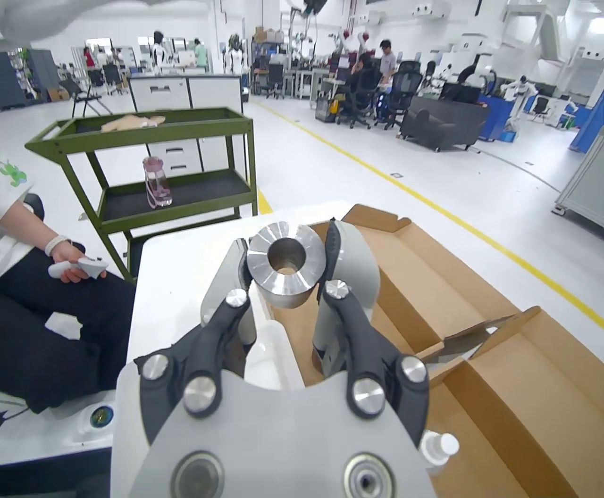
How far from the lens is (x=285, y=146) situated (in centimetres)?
284.8

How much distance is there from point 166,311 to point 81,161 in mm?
2929

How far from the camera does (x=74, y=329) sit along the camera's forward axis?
66.7cm

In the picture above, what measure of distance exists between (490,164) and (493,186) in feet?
2.530

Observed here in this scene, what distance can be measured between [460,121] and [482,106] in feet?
1.073

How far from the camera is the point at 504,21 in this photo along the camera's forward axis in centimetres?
341.1

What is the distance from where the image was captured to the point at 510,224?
5.407 ft

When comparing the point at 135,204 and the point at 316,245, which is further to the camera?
the point at 135,204

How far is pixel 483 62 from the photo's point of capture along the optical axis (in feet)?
7.655

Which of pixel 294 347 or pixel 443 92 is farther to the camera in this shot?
pixel 443 92

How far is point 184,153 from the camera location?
5.576 feet

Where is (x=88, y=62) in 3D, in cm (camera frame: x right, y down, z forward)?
(-410.6, -356.8, 408.9)

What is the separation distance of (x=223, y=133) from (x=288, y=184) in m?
1.252

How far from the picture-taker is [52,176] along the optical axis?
6.699ft

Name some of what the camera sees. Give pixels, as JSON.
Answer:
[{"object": "silver metal bushing", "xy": [283, 269]}]

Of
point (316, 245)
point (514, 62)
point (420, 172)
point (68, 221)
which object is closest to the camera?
point (316, 245)

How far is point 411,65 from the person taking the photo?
10.967ft

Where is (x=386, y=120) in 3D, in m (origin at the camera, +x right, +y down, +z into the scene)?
(1.661, -2.176, 3.976)
